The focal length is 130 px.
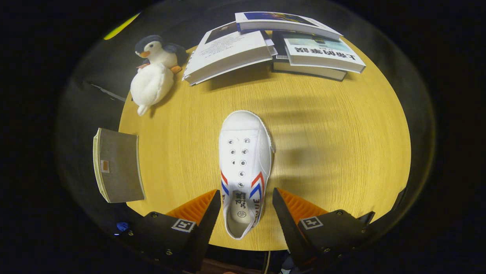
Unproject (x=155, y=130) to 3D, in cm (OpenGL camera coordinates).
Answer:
(-27.3, 2.7, -33.3)

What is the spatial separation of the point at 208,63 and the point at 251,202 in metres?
0.268

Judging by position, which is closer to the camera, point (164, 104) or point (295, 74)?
point (295, 74)

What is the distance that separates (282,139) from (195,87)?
26.7cm

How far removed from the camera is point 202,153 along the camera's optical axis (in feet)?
0.873

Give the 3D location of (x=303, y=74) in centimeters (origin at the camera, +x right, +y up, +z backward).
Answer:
(13.1, 15.8, -22.9)

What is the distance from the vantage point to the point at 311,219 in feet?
0.212

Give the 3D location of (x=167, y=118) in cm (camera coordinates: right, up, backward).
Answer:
(-21.7, 6.1, -32.1)

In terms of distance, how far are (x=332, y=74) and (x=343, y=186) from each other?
0.859 ft

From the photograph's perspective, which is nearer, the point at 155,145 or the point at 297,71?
the point at 297,71

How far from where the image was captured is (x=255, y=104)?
0.820 ft

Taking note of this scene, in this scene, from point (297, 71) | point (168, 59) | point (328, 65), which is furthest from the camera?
point (168, 59)

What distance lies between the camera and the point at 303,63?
189mm

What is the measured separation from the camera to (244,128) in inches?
7.80

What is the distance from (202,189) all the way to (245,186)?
131 mm

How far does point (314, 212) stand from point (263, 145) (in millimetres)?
127

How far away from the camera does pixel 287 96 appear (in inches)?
9.22

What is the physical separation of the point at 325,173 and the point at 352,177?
0.065 m

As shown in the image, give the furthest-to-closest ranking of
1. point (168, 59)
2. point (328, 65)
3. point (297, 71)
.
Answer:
point (168, 59) → point (297, 71) → point (328, 65)

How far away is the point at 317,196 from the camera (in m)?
0.184

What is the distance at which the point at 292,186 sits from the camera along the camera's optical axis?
202 mm

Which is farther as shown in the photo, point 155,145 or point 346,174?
point 155,145

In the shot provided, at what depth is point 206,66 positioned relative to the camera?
0.192 m
